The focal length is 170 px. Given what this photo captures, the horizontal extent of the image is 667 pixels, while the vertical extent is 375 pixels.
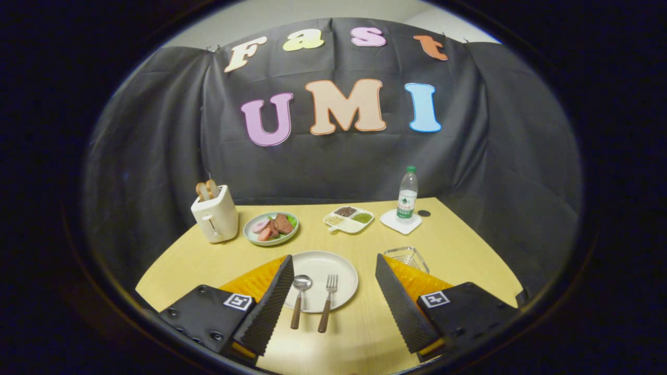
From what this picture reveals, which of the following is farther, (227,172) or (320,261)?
(227,172)

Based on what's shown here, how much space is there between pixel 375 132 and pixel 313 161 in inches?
13.38

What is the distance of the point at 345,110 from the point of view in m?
0.696

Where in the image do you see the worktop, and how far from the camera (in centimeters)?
(458, 245), 43.3 centimeters

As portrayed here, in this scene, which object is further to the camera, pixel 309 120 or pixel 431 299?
pixel 309 120

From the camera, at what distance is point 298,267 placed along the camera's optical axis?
406mm

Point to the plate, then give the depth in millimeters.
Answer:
[341,268], 403 millimeters

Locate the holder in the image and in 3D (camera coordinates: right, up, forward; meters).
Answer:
(407, 257), at (0.191, -0.196, 0.409)

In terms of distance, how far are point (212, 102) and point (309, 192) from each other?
3.002 ft

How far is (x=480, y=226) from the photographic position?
0.798m

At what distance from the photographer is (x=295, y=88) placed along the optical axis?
2.144 feet

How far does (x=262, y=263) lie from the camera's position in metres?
0.428

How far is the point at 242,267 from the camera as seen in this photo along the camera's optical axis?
0.402m

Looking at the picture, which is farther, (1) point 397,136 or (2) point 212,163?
(2) point 212,163

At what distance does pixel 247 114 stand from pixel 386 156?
2.509ft

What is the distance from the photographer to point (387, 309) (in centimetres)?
26.6

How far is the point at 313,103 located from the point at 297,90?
12.2 cm

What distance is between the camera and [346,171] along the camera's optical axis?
0.821m

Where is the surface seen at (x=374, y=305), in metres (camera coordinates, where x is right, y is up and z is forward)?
(0.079, -0.270, 0.282)

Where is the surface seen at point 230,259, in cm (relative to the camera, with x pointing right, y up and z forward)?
(-34.3, -24.0, 43.2)
